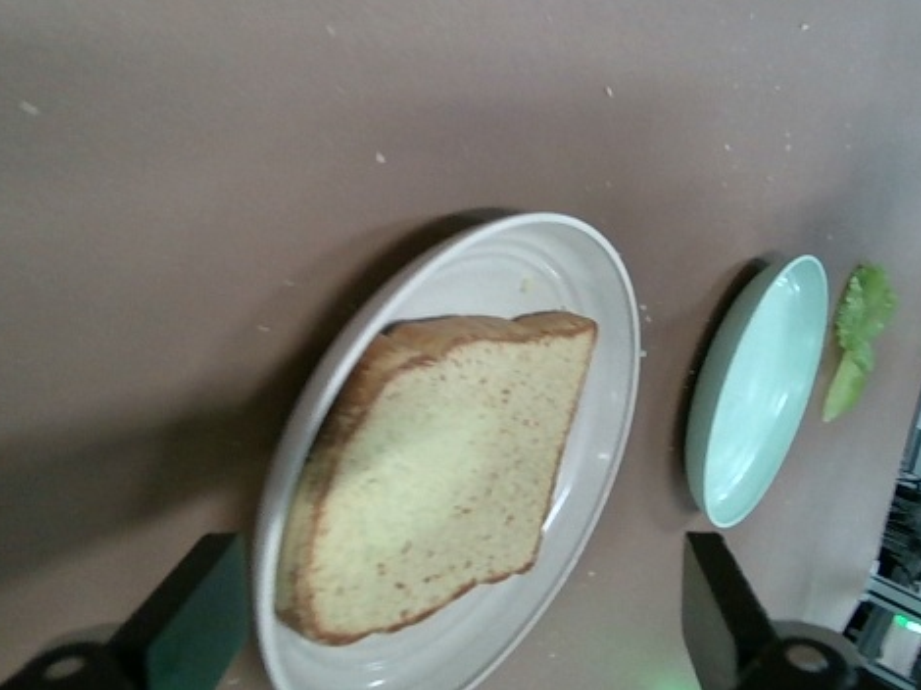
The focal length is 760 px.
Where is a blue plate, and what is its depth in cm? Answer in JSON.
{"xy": [757, 373], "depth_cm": 55.9}
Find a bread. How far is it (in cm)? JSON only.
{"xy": [422, 498], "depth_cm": 26.4}
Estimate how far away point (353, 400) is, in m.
0.220
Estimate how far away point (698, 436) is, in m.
0.473
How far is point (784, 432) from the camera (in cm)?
60.9
